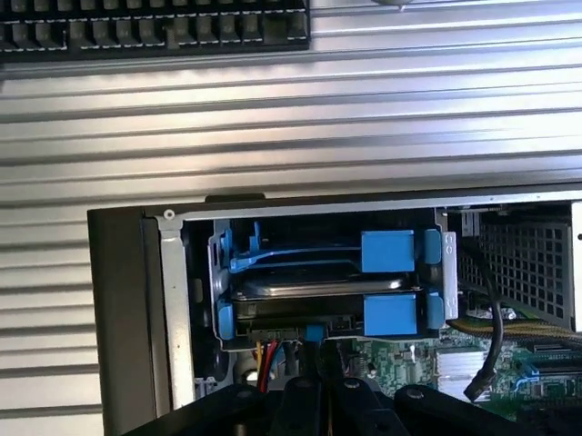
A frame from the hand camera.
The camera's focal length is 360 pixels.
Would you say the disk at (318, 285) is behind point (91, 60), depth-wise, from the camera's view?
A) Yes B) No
B) No
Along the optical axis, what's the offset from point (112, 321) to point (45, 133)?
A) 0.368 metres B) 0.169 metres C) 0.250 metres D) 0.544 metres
B) 0.169 metres
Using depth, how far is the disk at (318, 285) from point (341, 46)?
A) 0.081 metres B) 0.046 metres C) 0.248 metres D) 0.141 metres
C) 0.248 metres
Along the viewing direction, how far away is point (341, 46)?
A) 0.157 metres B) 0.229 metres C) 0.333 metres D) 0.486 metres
C) 0.333 metres
